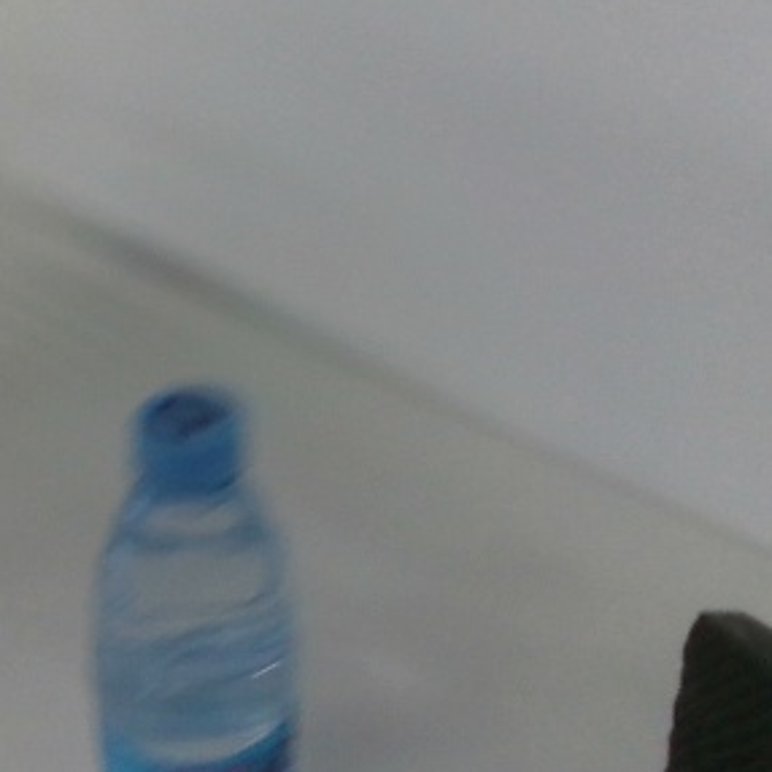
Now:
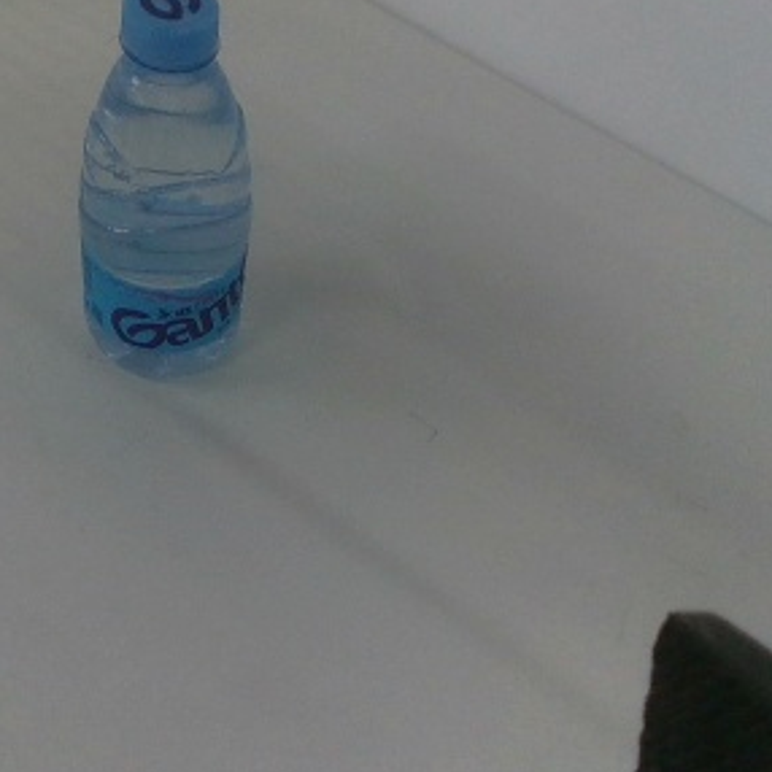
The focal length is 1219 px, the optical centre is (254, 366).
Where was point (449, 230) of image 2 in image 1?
[543, 664]
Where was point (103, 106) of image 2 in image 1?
[117, 548]
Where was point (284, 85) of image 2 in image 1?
[339, 505]
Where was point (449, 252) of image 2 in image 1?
[546, 691]
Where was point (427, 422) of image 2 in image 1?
out of view
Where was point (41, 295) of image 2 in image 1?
[57, 768]
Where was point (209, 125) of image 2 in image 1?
[236, 553]
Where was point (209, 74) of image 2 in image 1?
[233, 492]
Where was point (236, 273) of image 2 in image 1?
[278, 735]
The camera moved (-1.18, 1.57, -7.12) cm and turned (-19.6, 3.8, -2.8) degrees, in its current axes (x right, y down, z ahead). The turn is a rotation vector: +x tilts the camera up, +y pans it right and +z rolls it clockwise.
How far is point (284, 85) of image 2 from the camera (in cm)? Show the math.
In image 1: (339, 505)
Lens distortion: small
With the camera's turn undone = (339, 505) rotated by (19.6, -3.8, 2.8) degrees = (262, 85)
Shift in x = 262 - 284 = -22 px
Pixels from centre = 262 - 254 = 8 px
Depth = (focal length × move right - pixels from centre × move ahead) / shift = (1219 × (-1.18) - 8 × (-7.12)) / (-22) = (-1438.42 - (-56.96)) / (-22) = -1381.46 / (-22) = 62.8 cm
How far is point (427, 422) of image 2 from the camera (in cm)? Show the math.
In image 1: out of view, so can't triangulate
Estimated depth ≈ 50.8 cm
